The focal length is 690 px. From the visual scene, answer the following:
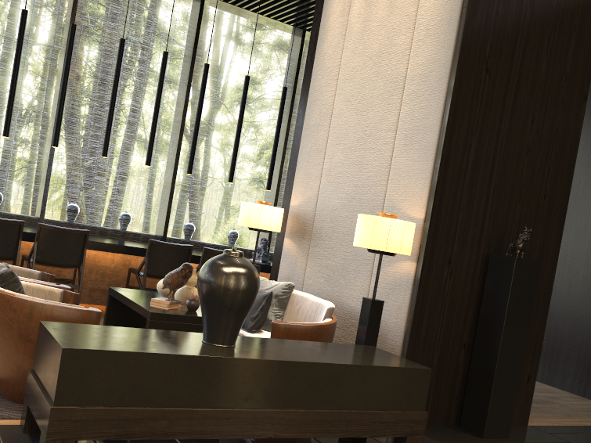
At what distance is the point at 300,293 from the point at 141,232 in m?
4.28

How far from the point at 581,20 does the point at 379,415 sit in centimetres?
326

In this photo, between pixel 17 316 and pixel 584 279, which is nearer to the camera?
pixel 17 316

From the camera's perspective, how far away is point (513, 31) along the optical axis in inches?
183

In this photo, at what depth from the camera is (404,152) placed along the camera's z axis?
15.9ft

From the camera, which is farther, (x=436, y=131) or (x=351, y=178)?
(x=351, y=178)

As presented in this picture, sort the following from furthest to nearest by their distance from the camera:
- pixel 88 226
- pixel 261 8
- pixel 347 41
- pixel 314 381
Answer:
1. pixel 261 8
2. pixel 88 226
3. pixel 347 41
4. pixel 314 381

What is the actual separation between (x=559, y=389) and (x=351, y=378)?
4279mm

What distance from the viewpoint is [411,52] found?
496 centimetres

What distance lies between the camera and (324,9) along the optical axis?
6.21 m

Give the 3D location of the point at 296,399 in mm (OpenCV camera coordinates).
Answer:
(3, 868, 3336)

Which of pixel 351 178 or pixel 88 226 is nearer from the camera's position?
pixel 351 178

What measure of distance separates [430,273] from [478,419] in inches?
40.6

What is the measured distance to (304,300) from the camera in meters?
5.18

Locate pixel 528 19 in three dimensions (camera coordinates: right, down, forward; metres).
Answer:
(1.58, -1.37, 4.71)

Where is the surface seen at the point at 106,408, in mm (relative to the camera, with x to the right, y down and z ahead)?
(-786, 777, 2890)

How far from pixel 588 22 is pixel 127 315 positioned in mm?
3961

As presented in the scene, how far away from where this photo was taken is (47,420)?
2.81 m

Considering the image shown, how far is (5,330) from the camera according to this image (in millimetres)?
3569

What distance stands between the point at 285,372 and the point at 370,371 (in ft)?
1.64

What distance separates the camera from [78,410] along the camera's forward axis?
2.84m

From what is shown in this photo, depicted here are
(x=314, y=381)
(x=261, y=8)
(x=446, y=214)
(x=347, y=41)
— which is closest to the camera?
(x=314, y=381)

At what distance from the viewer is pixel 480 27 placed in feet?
14.8
